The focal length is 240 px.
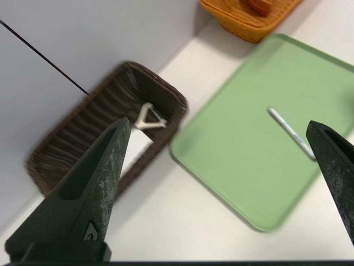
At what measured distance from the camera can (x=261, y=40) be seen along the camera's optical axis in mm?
551

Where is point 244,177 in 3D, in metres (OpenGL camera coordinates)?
(0.130, -0.084, -0.446)

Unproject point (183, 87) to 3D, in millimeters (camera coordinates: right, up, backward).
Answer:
(18, 110, -576)

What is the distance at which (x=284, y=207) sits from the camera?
40.4cm

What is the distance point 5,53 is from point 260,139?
0.444 metres

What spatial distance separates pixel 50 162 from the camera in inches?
19.78

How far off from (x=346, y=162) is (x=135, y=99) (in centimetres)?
52.0

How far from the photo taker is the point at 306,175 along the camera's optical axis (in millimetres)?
412

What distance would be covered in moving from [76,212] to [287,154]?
0.437m

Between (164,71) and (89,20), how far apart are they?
227mm

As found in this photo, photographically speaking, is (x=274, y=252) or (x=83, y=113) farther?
(x=83, y=113)

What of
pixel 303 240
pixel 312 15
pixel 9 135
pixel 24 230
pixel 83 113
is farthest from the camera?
pixel 312 15

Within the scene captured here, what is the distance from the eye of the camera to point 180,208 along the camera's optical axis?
46.3 cm

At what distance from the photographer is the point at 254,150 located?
1.509 ft

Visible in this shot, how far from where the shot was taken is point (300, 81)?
485 mm

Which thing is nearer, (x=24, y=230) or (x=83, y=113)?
(x=24, y=230)

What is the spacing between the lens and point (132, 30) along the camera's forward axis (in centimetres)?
49.4

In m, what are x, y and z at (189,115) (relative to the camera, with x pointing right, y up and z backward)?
(0.030, 0.039, -0.536)

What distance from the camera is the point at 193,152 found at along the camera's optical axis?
496 millimetres

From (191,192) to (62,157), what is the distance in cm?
28.4

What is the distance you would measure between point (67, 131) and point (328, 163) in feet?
1.634

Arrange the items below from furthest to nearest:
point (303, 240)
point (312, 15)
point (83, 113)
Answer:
1. point (312, 15)
2. point (83, 113)
3. point (303, 240)

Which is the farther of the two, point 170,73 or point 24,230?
point 170,73
